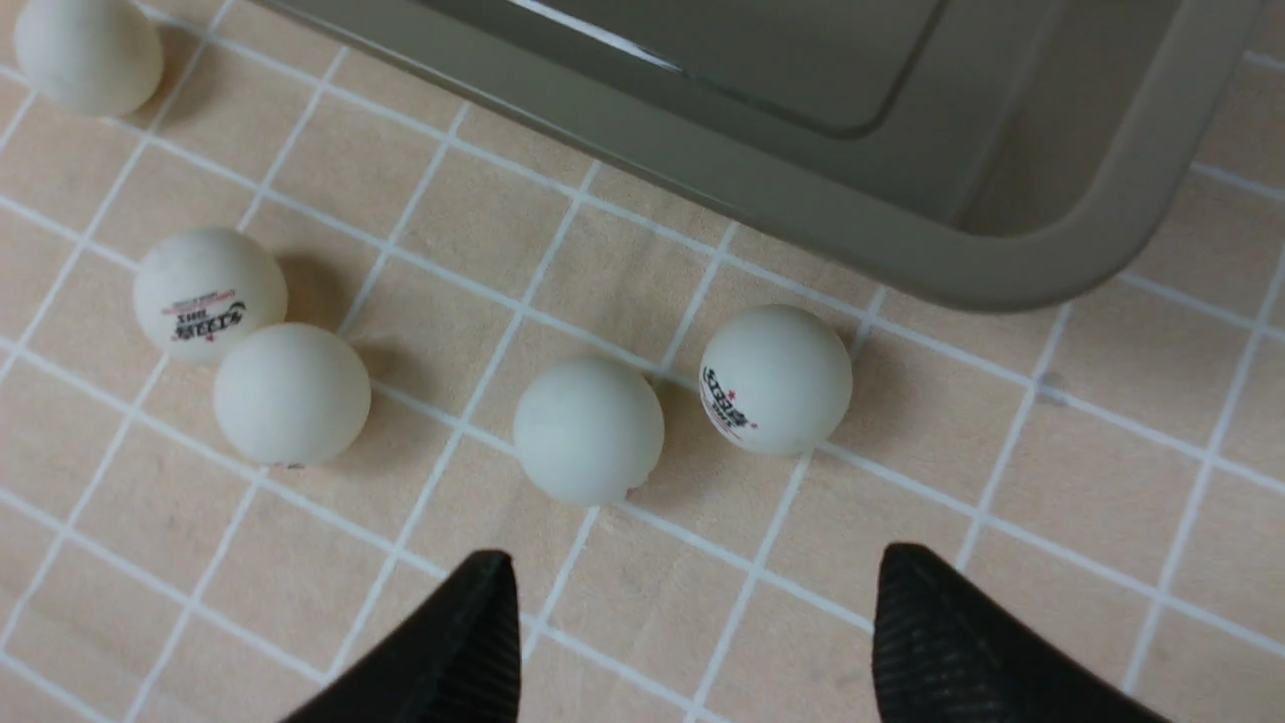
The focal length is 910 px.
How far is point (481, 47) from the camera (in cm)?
19.3
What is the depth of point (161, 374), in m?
0.282
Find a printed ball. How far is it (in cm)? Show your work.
Pixel: (775, 380)
Edges: (700, 367), (851, 392)
Size in pixels = sqrt((851 - 700)^2 + (392 - 367)^2) = 153 px
Actual size: about 3.9 cm
Distance from the camera = focal length * actual size / size in pixels = 910 * 3.9 / 153 = 23.2 cm
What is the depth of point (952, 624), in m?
0.093
